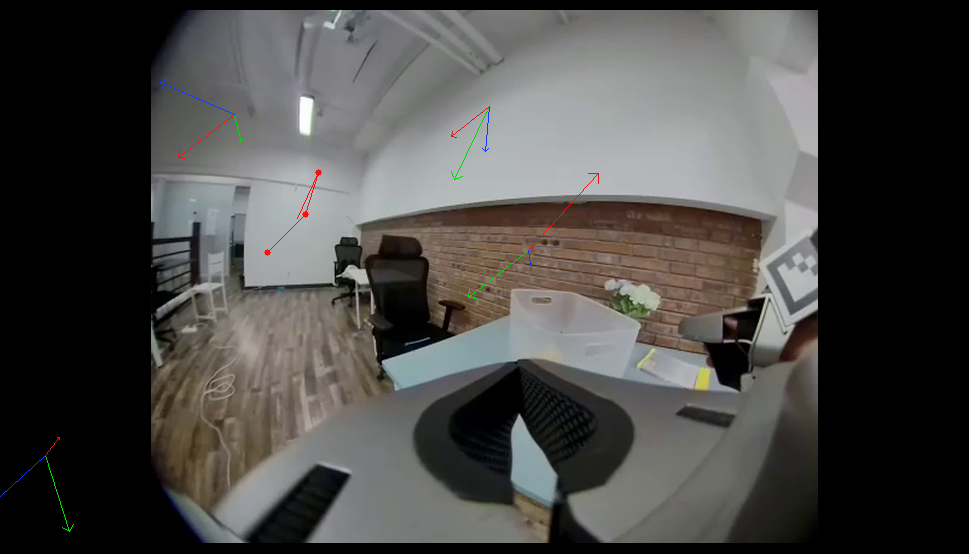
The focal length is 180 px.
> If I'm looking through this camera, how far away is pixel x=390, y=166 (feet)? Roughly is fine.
About 8 feet
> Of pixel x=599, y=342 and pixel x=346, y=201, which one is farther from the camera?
Pixel x=346, y=201
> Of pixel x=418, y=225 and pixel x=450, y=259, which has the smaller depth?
Pixel x=450, y=259
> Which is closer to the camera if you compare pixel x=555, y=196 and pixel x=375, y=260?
Pixel x=555, y=196
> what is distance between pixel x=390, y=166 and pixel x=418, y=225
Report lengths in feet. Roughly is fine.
About 4 feet
